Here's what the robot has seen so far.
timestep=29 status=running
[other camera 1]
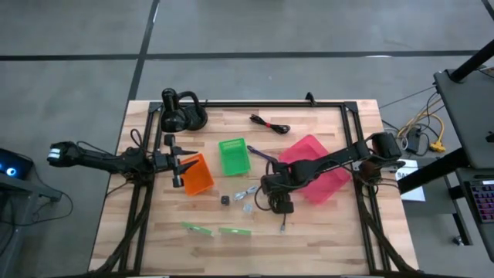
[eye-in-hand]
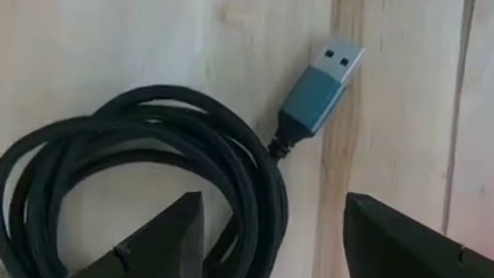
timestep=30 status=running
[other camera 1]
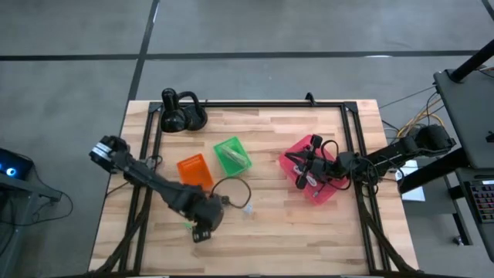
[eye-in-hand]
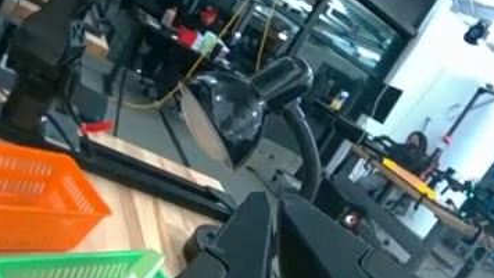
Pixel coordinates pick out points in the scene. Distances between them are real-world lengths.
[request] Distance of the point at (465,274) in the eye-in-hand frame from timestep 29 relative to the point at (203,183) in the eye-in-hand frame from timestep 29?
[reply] 9.8 cm.
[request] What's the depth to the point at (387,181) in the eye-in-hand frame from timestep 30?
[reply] 358.9 cm.
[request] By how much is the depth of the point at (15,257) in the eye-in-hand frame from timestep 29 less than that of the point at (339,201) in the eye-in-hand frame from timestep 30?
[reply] 335.8 cm.
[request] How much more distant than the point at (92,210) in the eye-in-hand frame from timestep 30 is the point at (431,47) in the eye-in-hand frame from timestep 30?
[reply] 404.5 cm.
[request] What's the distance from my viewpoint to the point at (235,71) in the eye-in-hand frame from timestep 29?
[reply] 14.8 cm.
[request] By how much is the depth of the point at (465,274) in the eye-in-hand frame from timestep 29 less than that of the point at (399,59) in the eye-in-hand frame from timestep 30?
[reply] 460.3 cm.
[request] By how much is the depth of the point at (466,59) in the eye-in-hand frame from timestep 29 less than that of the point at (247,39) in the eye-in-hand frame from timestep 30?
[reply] 415.6 cm.
